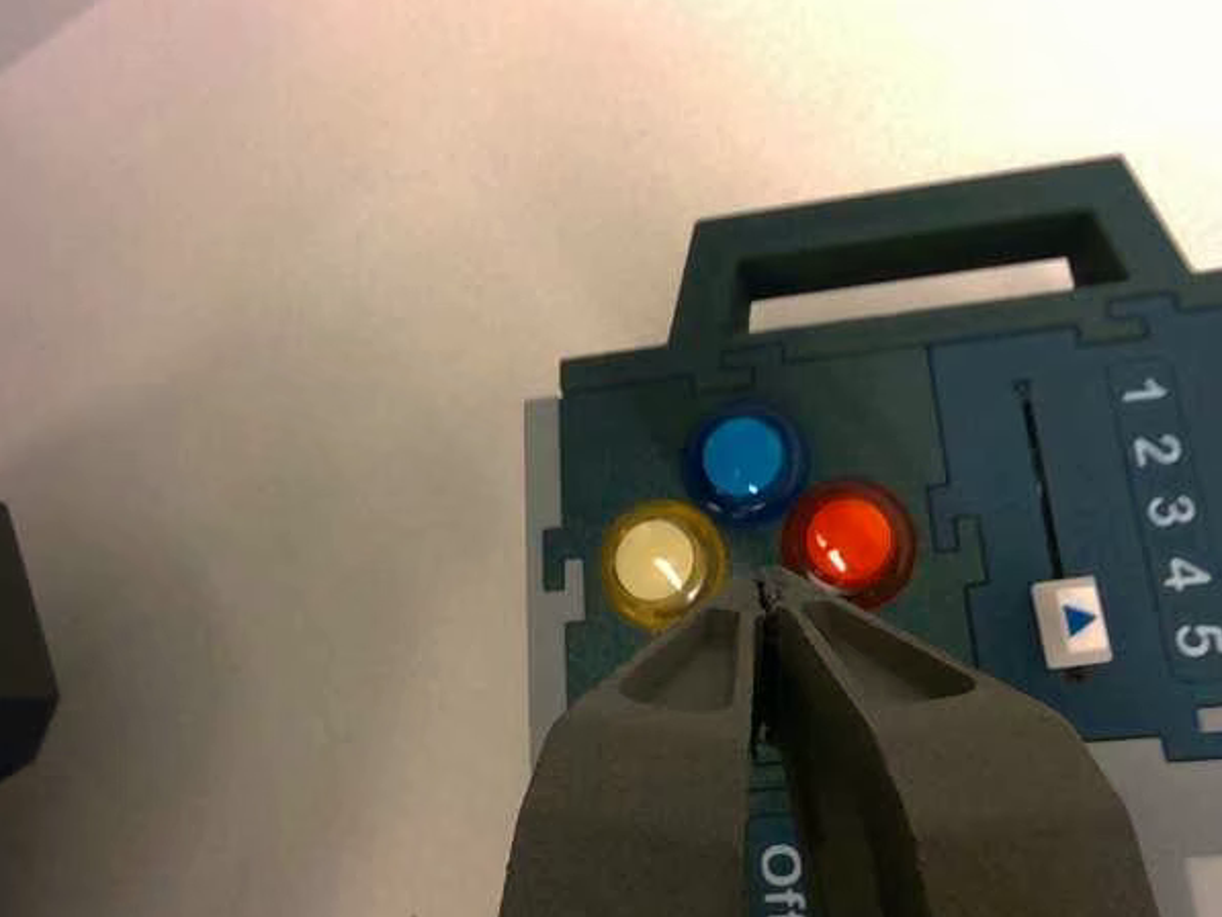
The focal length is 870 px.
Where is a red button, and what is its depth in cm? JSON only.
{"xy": [848, 541], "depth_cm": 20.5}
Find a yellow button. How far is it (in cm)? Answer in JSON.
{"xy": [662, 563], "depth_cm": 21.2}
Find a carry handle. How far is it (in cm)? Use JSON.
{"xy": [915, 263], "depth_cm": 24.1}
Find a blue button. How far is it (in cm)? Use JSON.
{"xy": [748, 463], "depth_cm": 21.5}
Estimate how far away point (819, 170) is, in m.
0.340
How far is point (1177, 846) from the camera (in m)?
0.185
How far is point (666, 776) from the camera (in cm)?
7.4
